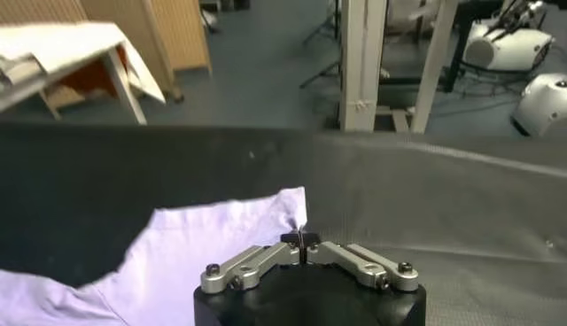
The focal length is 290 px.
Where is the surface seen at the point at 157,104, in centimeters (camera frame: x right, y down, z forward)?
(-97.0, -48.5, 219.8)

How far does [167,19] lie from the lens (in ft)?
7.00

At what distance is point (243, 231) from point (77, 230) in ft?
0.54

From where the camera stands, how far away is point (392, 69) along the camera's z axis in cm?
236.3

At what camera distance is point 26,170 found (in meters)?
0.36

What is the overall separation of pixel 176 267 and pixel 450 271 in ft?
0.72

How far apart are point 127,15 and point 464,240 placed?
87.01 inches

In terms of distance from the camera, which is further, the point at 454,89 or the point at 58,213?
the point at 454,89

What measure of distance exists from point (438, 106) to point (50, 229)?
2.04 metres

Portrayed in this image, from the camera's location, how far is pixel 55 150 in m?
0.39

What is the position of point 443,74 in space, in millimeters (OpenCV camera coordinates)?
(1147, -678, 2104)

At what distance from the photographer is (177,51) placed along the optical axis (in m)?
2.31

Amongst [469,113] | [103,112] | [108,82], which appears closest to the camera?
[108,82]

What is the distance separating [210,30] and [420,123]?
3113mm

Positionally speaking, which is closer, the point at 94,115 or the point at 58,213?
the point at 58,213

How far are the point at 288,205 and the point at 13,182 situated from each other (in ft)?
1.12

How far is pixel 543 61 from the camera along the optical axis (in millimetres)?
2177

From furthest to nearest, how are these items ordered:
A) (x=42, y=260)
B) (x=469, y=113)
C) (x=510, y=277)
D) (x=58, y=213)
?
(x=469, y=113), (x=58, y=213), (x=42, y=260), (x=510, y=277)

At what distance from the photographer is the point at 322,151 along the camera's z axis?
0.34 m

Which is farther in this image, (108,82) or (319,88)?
(319,88)

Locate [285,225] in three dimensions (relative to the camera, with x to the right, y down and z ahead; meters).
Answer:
(0.000, 0.051, 0.261)

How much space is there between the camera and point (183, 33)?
222.8 centimetres

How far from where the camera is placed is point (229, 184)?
31.4 cm
